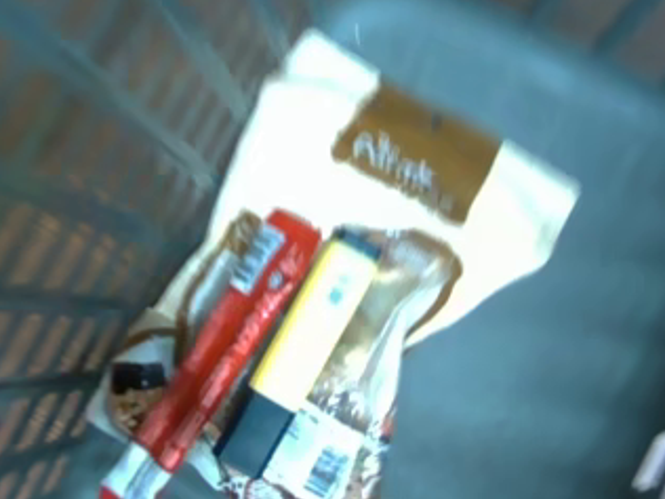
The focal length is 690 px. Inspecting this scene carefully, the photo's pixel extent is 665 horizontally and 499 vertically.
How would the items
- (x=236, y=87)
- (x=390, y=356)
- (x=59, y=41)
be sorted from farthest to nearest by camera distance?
(x=390, y=356), (x=236, y=87), (x=59, y=41)

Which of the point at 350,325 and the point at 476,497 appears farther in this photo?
the point at 476,497

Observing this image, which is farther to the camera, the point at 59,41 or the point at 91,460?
the point at 91,460

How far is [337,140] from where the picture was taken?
0.32 meters

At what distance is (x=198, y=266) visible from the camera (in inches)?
12.44

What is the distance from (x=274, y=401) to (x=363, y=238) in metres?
0.08

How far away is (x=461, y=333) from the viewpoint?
33.6cm

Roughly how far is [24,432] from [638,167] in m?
0.30

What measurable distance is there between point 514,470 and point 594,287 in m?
0.09

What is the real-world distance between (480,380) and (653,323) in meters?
0.08

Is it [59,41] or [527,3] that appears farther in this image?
[527,3]

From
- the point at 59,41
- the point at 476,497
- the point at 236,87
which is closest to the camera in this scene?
the point at 59,41

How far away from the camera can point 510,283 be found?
33.7 centimetres

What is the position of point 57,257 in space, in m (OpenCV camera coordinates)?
(-0.094, 0.003, 0.225)

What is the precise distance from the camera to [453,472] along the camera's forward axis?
0.33 m

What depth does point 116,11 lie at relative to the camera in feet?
0.63

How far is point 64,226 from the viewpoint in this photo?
0.22m

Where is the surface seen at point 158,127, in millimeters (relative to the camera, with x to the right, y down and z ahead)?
(-64, -45, 246)

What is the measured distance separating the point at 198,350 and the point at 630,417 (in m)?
0.20

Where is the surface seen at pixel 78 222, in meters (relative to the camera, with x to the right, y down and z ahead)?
(-0.087, -0.009, 0.227)

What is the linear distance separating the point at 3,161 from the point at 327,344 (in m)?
0.17

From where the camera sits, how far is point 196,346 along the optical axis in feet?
0.99

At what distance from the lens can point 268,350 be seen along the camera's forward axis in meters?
0.30
